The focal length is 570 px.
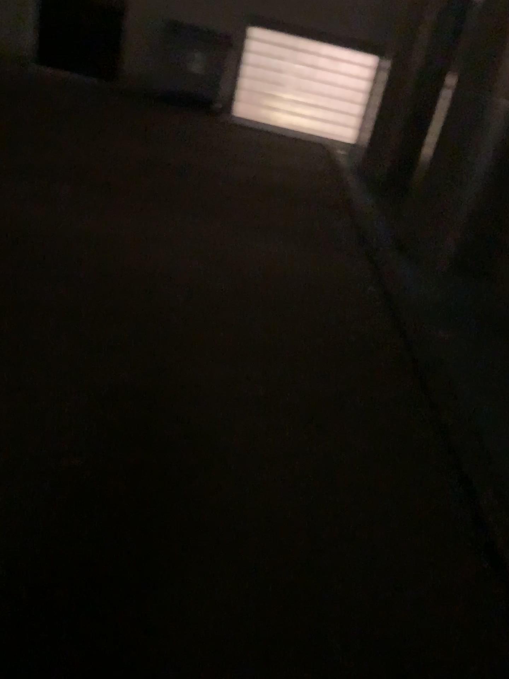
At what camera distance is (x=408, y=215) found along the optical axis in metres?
4.92

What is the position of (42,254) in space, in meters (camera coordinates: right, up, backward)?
(-1.33, 0.49, -3.60)

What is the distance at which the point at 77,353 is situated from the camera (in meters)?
2.67

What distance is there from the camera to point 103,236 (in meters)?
4.06

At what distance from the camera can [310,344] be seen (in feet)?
10.4

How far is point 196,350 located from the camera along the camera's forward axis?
2.89 metres

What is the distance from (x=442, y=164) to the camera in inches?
179

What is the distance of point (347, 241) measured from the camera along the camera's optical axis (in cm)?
498

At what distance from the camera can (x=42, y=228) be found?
399 centimetres

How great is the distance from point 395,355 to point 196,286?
1.30 metres

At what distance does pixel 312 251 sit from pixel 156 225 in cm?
126

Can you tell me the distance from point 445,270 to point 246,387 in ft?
8.62

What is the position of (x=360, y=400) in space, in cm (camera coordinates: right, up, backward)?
(51, -33, -273)

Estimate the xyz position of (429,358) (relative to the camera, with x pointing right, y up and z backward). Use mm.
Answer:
(993, -146, -3217)

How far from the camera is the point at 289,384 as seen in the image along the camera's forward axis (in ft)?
9.04
